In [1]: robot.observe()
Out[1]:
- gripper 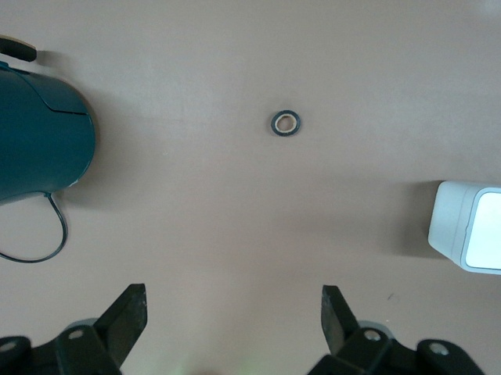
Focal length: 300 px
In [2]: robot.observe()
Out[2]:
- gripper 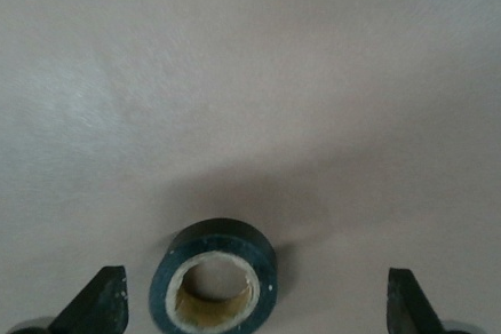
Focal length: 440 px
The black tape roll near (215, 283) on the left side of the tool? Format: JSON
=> {"value": true}
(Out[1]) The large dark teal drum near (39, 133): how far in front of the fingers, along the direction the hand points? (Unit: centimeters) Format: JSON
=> {"value_cm": 29.9}
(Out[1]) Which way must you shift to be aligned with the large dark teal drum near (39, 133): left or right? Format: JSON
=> {"value": "left"}
